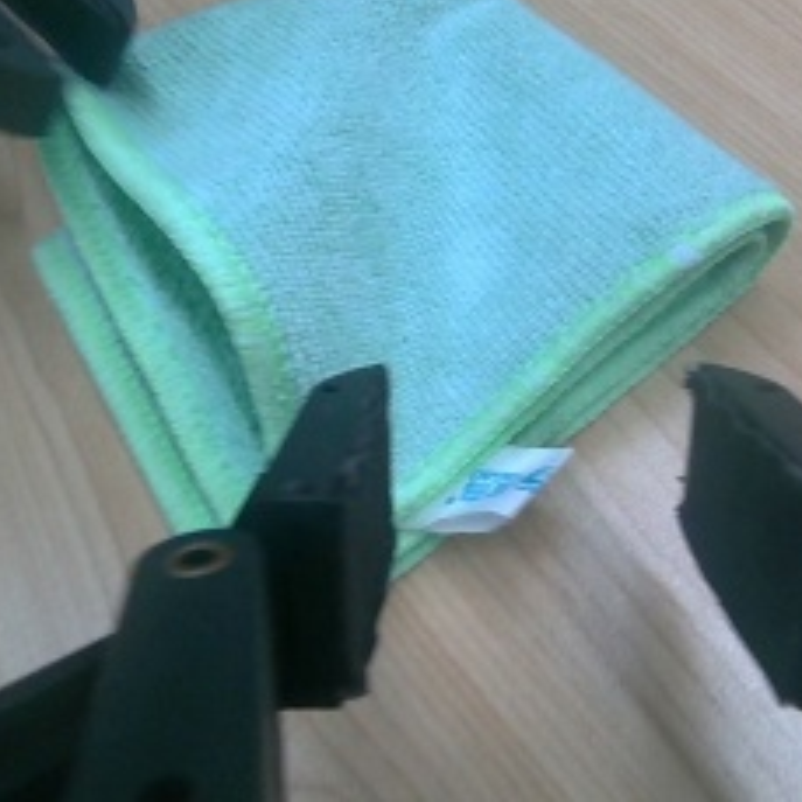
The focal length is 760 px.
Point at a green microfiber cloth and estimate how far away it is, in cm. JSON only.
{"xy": [369, 180], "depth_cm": 15.7}
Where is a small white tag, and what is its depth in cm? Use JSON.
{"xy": [499, 488], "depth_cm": 13.1}
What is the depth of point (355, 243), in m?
0.151
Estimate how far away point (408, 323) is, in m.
0.145
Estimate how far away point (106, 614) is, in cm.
15.0
